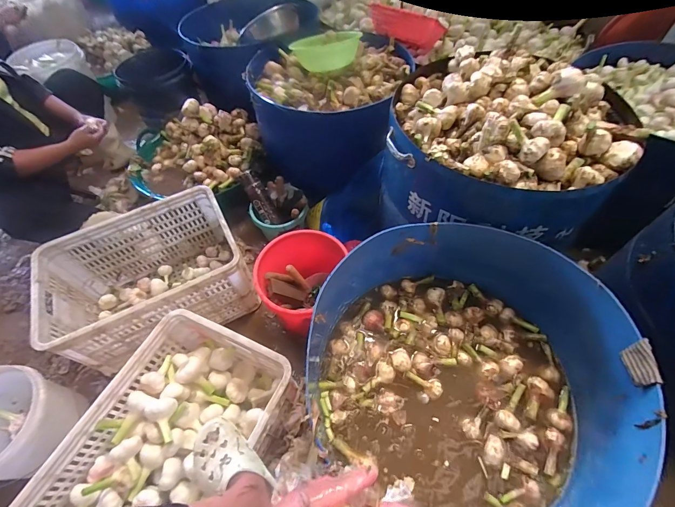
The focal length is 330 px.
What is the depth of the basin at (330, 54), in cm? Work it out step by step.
Endpoints: (292, 53), (362, 35)
Physical span ≈ 27.0 cm
Span in the image = √((362 − 292)² + (53 − 35)²) = 72 px
Depth = focal length × physical span / span in the image = 330 × 27.0 / 72 = 123.8 cm
